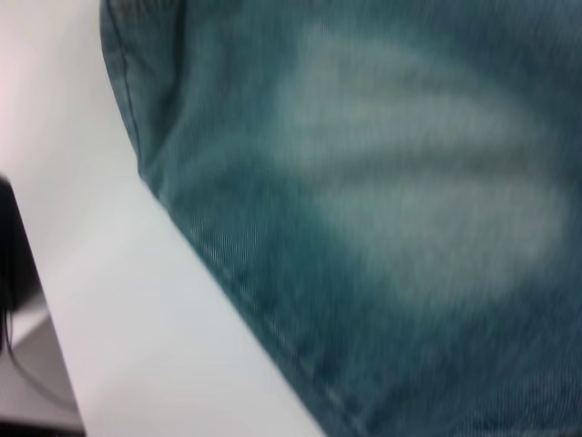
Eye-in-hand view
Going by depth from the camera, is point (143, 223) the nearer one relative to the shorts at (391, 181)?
no
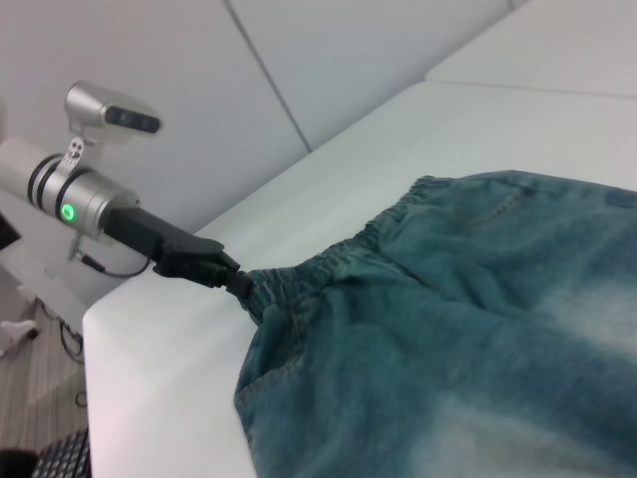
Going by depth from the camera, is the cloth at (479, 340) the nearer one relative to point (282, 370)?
yes
